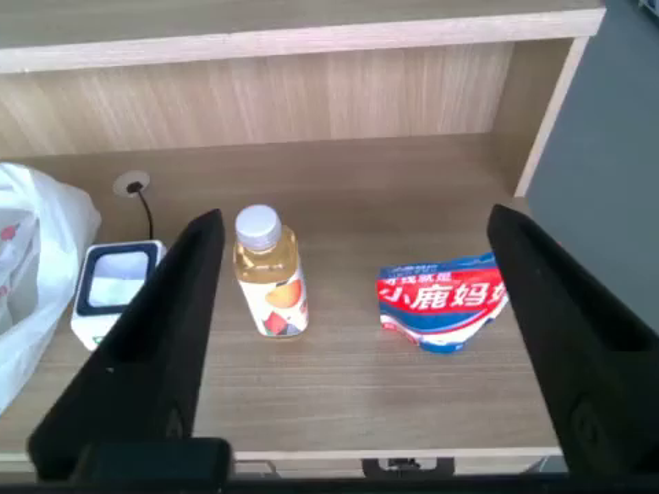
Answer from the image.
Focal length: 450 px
### depth from camera for the spot at 540,303
104 mm

### depth from camera for the spot at 312,437
458 mm

### depth from camera for the spot at 264,258
398 mm

### depth from camera for the spot at 54,319
485 mm

### depth from camera for the spot at 107,163
714 mm

### depth from camera for the spot at 478,427
460 mm

### How far does the camera sit from the spot at 209,50?
428 mm

### The spot at 54,319 and the spot at 540,303: distance?
526 mm

